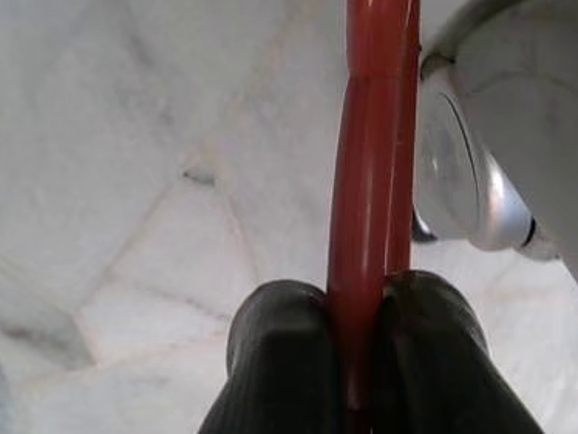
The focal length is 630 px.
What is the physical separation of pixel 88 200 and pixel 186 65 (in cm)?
16.8

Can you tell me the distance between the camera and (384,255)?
89 millimetres

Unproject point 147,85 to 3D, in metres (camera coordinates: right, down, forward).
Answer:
(-0.136, -0.126, 0.617)

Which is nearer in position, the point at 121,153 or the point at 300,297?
the point at 300,297

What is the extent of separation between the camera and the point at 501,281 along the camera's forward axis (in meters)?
0.62

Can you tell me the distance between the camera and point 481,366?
0.225 feet

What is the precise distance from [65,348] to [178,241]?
0.18 m

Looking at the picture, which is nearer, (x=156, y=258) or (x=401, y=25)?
(x=401, y=25)

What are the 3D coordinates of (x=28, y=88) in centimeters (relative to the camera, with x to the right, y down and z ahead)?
(-25.5, -12.5, 62.8)

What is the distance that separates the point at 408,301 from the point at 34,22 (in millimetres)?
626

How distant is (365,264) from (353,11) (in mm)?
36

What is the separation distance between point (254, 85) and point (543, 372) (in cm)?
41.7

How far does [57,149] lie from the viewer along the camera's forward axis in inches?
24.99

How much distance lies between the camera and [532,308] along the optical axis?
0.62 meters

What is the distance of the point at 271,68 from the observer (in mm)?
604

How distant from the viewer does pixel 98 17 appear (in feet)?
2.00

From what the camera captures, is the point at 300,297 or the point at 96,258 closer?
the point at 300,297

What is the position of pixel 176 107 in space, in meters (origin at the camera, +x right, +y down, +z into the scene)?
(-0.108, -0.106, 0.618)

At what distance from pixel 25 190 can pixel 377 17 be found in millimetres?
622

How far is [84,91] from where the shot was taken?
0.62 meters

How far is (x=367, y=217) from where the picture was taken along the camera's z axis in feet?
0.29
